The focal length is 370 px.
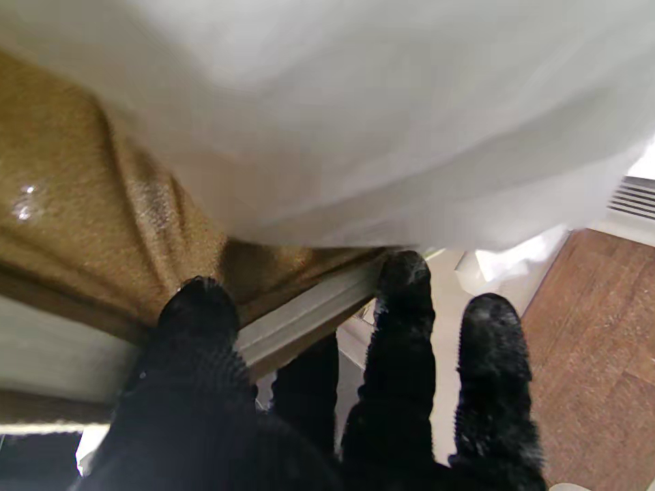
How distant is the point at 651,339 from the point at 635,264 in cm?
7.4

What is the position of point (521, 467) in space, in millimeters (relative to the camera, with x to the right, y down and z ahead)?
(48, 56, 95)

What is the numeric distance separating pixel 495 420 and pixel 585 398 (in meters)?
0.381

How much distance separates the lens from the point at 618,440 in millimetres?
373

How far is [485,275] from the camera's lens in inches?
18.98

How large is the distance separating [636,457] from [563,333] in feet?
0.408

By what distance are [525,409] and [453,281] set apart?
430mm

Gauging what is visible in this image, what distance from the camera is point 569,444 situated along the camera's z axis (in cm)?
39.3

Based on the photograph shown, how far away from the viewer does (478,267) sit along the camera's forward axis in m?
0.500

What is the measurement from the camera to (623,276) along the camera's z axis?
40.7cm

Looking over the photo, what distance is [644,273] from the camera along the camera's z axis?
1.303ft

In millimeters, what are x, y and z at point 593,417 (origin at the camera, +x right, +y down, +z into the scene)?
(265, 172, 388)

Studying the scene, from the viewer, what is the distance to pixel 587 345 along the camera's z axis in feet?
1.336

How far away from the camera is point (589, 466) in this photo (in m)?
0.379

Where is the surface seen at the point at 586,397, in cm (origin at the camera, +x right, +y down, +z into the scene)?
(26.2, 15.5, 39.6)

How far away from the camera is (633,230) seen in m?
0.412
